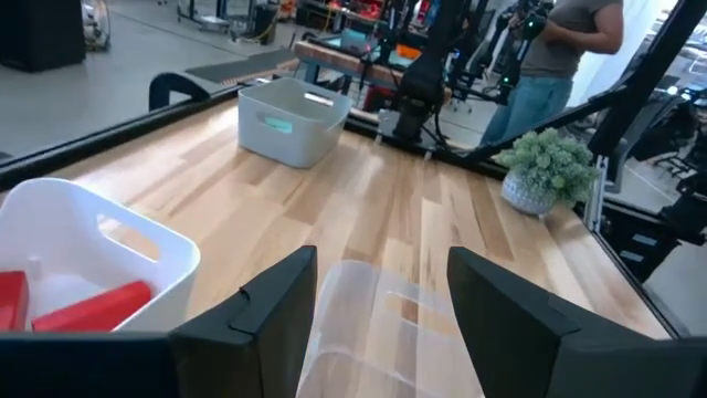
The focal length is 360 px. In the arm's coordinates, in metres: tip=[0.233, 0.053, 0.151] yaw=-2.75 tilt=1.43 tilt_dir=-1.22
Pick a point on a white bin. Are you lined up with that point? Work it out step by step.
White bin: pixel (298, 137)
Spot straight below the gripper: below the image
Offset right in the image ≈ -0.067 m
Offset up in the image ≈ 0.413 m
Image right, in the arm's axes = (cos(yaw), sin(yaw)) = (cos(-2.75), sin(-2.75)) = (-0.924, -0.382)
Image up, in the arm's axes = (-sin(yaw), cos(yaw)) = (0.382, -0.924)
Move = offset right × image right + offset up × image up = -0.067 × (-0.924, -0.382) + 0.413 × (0.382, -0.924) = (0.220, -0.356) m
Target = tip + move = (0.233, 0.053) + (0.220, -0.356) = (0.453, -0.303) m
Length of the move = √(0.220² + (-0.356)²) = 0.418 m
Lined up (within 0.02 m)? 0.418 ≥ 0.02, so no
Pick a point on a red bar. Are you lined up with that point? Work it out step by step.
Red bar: pixel (96, 314)
Spot straight below the gripper: below the image
Offset right in the image ≈ -0.142 m
Offset up in the image ≈ 0.075 m
Image right, in the arm's axes = (cos(yaw), sin(yaw)) = (cos(-2.75), sin(-2.75)) = (-0.924, -0.382)
Image up, in the arm's axes = (-sin(yaw), cos(yaw)) = (0.382, -0.924)
Move = offset right × image right + offset up × image up = -0.142 × (-0.924, -0.382) + 0.075 × (0.382, -0.924) = (0.160, -0.015) m
Target = tip + move = (0.233, 0.053) + (0.160, -0.015) = (0.393, 0.038) m
Length of the move = √(0.160² + (-0.015)²) = 0.161 m
Lined up (within 0.02 m)? 0.161 ≥ 0.02, so no
